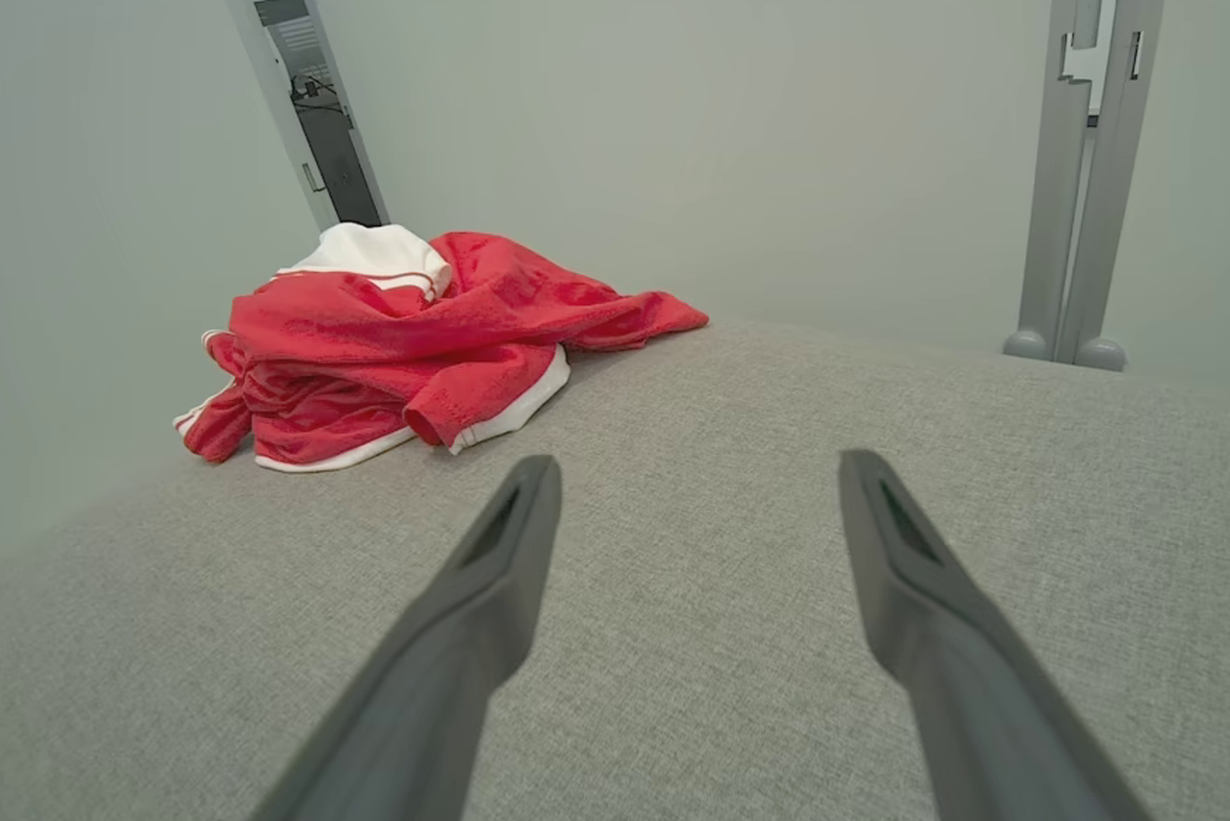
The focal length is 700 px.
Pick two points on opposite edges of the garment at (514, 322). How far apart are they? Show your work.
Real size: about 29.2 cm
Edge pixels: (217, 363), (676, 300)
Size in pixels = sqrt((676 - 217)^2 + (363 - 300)^2) = 463 px
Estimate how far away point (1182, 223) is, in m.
0.561
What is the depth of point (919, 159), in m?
0.655
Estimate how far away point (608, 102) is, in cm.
81.0
